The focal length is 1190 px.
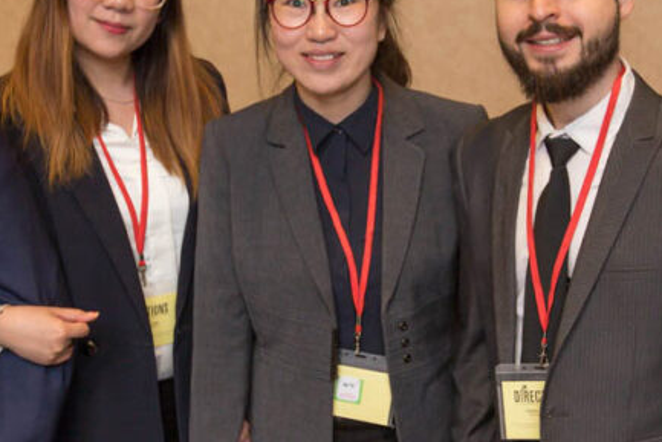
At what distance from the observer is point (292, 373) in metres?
2.04

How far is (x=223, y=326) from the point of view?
2079 mm

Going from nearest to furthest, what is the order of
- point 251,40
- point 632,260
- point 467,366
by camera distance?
point 632,260 < point 467,366 < point 251,40

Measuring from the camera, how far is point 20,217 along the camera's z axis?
1.95 meters

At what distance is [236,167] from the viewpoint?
6.85ft

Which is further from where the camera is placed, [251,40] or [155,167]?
[251,40]

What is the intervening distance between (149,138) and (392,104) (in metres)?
0.47

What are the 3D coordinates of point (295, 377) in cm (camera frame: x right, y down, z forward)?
(-6, 27, 203)

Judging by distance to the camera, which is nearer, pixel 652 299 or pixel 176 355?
pixel 652 299

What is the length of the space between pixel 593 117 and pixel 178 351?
87 cm

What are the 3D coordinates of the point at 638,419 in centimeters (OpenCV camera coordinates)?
(45, 29, 173)

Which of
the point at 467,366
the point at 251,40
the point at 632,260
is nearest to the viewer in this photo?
the point at 632,260

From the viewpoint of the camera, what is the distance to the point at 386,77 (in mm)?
2155

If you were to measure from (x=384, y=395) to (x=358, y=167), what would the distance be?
393 millimetres

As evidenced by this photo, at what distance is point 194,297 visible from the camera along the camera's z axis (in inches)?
83.4

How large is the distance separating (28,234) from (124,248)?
210 millimetres

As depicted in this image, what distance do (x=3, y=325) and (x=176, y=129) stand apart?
544 mm

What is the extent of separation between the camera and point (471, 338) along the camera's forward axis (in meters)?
2.00

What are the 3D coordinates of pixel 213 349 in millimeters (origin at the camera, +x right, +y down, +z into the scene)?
(-207, 226, 2085)

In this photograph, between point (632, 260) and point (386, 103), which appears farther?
point (386, 103)

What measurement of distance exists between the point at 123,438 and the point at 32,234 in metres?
0.43

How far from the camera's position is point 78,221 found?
2.10m

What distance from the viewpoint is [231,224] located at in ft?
6.82
